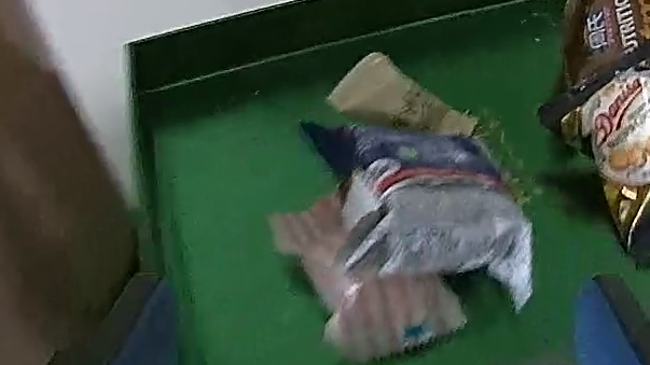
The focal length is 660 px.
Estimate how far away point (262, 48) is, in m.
0.346
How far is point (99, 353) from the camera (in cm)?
8.6
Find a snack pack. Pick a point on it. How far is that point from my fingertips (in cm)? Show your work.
Where the fingertips would meet: pixel (368, 281), depth: about 13.1 cm
Snack pack: pixel (430, 202), depth: about 21.3 cm
Forward = object depth - fingertip depth = 21.3 - 13.1 = 8.2 cm
Right of the fingertips: about 2.0 cm
Down from the fingertips: about -0.4 cm
Distance = sqrt(forward^2 + right^2 + down^2) = sqrt(8.2^2 + 2.0^2 + (-0.4)^2) = 8.4 cm
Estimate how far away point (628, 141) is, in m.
0.252
